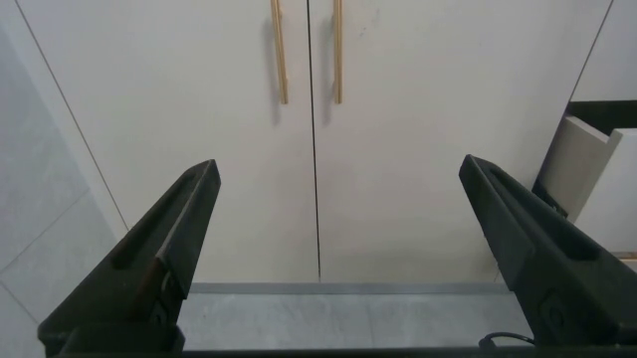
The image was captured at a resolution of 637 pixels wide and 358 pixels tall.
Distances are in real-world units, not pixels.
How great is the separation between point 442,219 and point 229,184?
431 mm

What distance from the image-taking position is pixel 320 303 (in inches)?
33.19

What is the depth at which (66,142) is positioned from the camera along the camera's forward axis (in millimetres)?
576

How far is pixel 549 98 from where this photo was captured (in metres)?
0.516

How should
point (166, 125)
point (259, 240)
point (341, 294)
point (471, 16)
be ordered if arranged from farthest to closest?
1. point (341, 294)
2. point (259, 240)
3. point (166, 125)
4. point (471, 16)

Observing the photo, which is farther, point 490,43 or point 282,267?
point 282,267

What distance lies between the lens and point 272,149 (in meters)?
0.577

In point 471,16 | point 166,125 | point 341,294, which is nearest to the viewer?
point 471,16

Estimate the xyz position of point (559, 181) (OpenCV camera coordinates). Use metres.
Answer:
(0.431, -0.002, 0.573)

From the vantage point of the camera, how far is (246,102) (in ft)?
1.734

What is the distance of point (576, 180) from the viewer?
532mm

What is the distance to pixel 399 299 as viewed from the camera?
843 millimetres

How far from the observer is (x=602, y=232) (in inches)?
21.40

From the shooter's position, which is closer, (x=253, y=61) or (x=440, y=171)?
(x=253, y=61)

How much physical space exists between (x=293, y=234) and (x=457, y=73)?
43.3 centimetres

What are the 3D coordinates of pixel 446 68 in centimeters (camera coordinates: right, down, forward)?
(19.5, -17.5, 49.2)

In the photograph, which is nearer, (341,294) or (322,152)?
(322,152)

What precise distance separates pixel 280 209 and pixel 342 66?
0.997ft

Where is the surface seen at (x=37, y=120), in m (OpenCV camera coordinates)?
(-0.462, -0.101, 0.525)

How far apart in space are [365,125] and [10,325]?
2.103ft

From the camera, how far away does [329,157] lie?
0.584 metres

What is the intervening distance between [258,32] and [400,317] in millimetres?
720

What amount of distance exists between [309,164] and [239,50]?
0.223 metres
